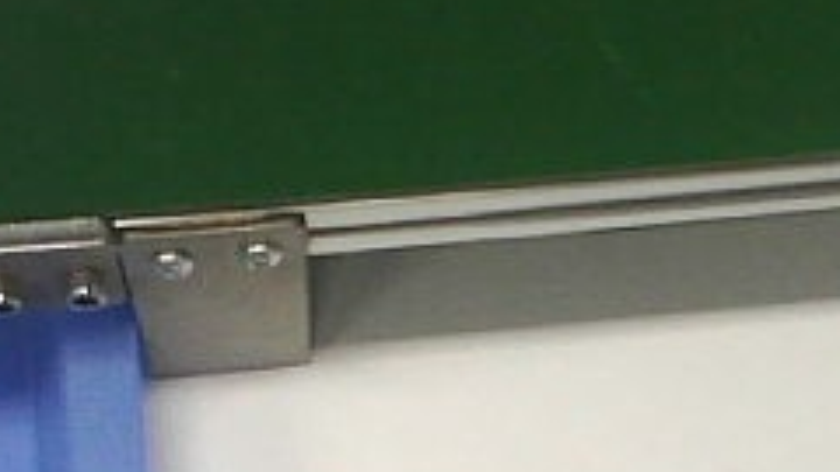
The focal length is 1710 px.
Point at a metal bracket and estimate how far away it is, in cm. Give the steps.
Pixel: (222, 281)
Edge pixels: (131, 298), (306, 288)
Size in pixels = √((306 − 131)² + (298 − 288)²) = 175 px
Real size ≈ 3.3 cm
Depth = focal length × real size / size in pixels = 1710 × 3.3 / 175 = 32.2 cm
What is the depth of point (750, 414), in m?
0.369
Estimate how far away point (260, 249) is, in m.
0.307
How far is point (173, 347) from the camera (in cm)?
34.1
